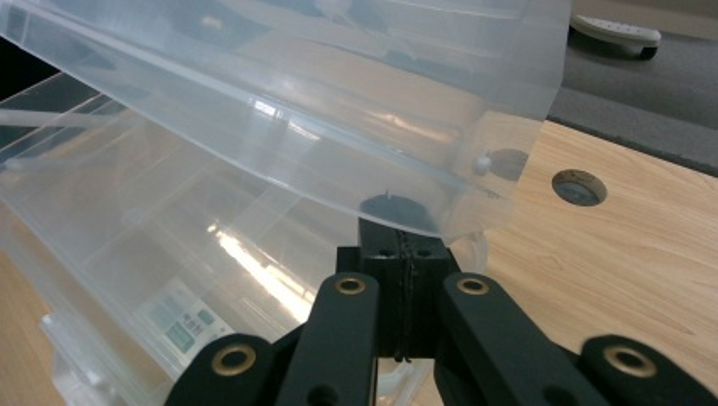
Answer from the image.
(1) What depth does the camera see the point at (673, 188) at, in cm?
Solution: Maybe 35 centimeters.
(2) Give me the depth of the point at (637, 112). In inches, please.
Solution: That's 51 inches.
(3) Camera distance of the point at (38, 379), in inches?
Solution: The point at (38, 379) sits about 11 inches away.
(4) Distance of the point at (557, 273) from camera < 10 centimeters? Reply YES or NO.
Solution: NO
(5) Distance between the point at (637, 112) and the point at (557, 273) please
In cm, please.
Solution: Around 136 centimeters, point to point.
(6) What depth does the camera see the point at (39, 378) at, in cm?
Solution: Looks like 28 centimeters.
